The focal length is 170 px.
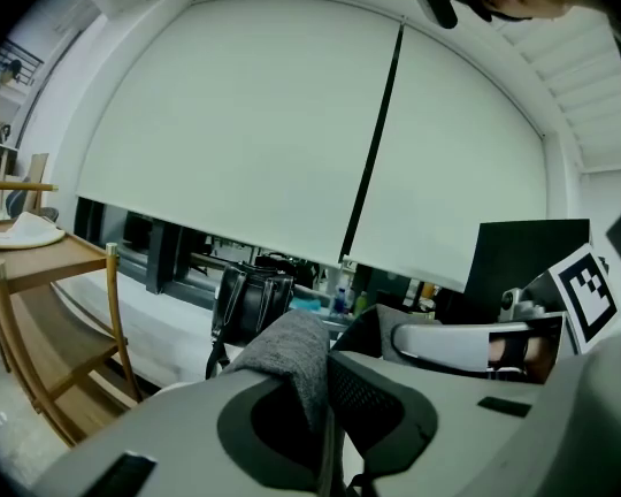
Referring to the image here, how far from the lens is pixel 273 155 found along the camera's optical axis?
631 mm

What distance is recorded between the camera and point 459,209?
2.174 feet

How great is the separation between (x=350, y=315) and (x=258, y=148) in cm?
101.7

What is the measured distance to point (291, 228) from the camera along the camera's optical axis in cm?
64.3

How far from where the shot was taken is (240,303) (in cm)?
55.1

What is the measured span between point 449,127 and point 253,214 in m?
1.047

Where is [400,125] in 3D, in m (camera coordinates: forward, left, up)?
(0.640, -0.390, 0.562)

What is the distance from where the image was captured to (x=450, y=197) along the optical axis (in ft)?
2.160

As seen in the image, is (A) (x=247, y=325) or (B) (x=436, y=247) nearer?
(A) (x=247, y=325)

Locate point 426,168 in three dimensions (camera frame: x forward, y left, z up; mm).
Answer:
(650, -506, 370)

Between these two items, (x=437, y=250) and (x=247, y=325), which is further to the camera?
(x=437, y=250)

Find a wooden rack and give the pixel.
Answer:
[50, 313]

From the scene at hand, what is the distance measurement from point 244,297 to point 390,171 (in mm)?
735

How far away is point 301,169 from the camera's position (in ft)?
2.082

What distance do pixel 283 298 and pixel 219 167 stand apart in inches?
22.24

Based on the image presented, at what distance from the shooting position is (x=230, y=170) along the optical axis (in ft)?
2.066

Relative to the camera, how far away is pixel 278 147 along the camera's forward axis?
63.0 cm
